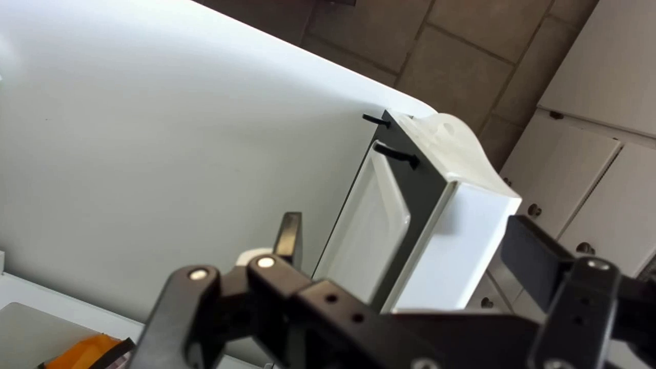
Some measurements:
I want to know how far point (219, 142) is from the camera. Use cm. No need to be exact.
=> 47 cm
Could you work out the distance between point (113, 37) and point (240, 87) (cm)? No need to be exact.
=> 15 cm
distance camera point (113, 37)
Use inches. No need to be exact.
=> 17 in
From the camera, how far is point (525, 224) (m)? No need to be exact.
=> 0.14 m
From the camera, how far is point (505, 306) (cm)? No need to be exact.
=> 89 cm
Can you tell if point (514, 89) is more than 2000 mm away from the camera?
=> nope
